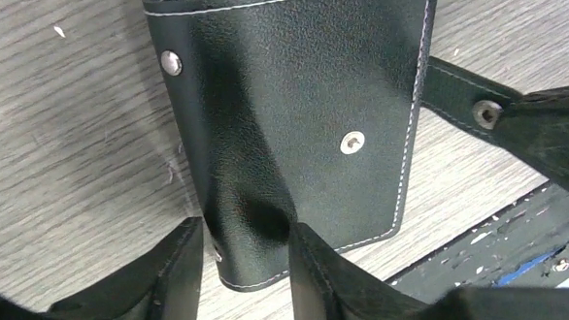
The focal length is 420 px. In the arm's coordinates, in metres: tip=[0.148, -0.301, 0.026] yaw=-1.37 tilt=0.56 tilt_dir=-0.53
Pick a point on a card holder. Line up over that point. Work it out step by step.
Card holder: pixel (295, 59)
Where the gripper would land: (242, 229)
Gap right in the image ≈ 0.010 m
Gap up in the image ≈ 0.061 m
Image right, in the arm's axes = (cos(yaw), sin(yaw)) = (cos(-1.37), sin(-1.37)) = (0.199, -0.980)
Image up, in the arm's axes = (-sin(yaw), cos(yaw)) = (0.980, 0.199)
Move = gap right × image right + gap up × image up = 0.010 × (0.199, -0.980) + 0.061 × (0.980, 0.199) = (0.062, 0.002) m
Goal = tip + move = (0.148, -0.301) + (0.062, 0.002) = (0.210, -0.299) m
Distance to move = √(0.062² + 0.002²) = 0.062 m
Lined up before the move (within 0.02 m)? 0.062 ≥ 0.02, so no
